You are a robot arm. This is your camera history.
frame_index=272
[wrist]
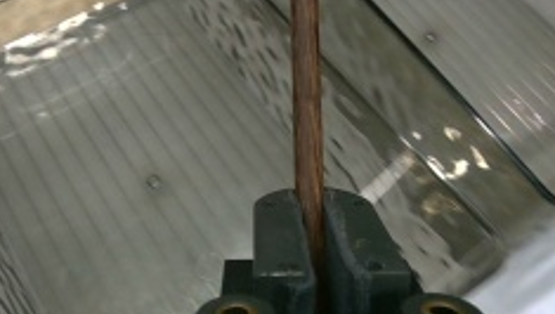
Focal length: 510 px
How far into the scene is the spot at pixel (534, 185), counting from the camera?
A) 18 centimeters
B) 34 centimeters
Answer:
A)
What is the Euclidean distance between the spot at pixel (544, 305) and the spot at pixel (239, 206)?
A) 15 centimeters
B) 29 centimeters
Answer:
A)
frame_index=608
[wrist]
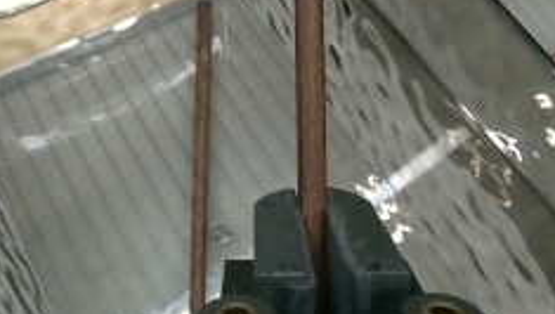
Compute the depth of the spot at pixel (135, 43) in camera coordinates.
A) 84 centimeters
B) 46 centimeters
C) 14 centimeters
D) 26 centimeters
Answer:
D)
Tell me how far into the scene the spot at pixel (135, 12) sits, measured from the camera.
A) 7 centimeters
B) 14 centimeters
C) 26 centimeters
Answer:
C)
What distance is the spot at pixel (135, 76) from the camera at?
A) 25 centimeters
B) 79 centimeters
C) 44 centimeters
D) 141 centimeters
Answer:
A)
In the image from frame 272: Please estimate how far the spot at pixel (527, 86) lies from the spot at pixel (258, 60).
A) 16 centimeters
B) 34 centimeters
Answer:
A)
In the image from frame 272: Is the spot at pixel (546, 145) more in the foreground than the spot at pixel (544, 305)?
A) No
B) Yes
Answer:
A)
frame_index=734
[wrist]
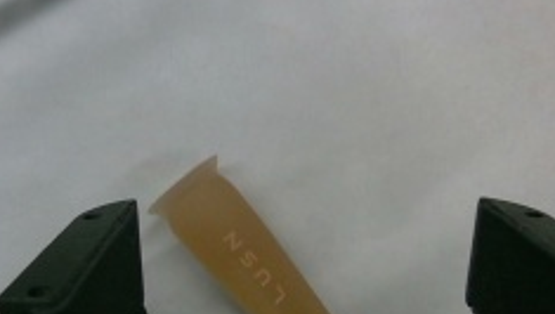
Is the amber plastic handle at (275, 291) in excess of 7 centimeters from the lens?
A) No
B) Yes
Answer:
B)
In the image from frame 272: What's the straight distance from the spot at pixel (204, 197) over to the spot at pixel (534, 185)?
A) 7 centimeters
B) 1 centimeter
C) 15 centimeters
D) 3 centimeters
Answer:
C)
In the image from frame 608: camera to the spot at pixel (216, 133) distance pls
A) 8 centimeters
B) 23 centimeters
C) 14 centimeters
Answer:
B)
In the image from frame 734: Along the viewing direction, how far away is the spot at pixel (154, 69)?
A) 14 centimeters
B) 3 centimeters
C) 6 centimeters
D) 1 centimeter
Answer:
A)
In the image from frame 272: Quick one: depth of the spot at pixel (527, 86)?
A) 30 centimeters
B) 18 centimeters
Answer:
A)
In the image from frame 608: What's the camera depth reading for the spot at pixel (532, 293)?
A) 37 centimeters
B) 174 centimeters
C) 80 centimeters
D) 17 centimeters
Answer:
D)
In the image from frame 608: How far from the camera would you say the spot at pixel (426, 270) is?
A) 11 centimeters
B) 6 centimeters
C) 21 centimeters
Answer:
C)
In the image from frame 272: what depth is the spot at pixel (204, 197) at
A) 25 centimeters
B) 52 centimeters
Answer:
A)
